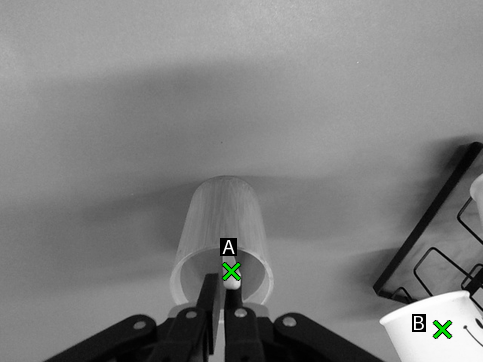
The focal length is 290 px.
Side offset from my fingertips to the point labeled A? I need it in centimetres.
right 0.4 centimeters
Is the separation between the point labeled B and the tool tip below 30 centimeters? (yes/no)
yes
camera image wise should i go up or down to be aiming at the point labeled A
up
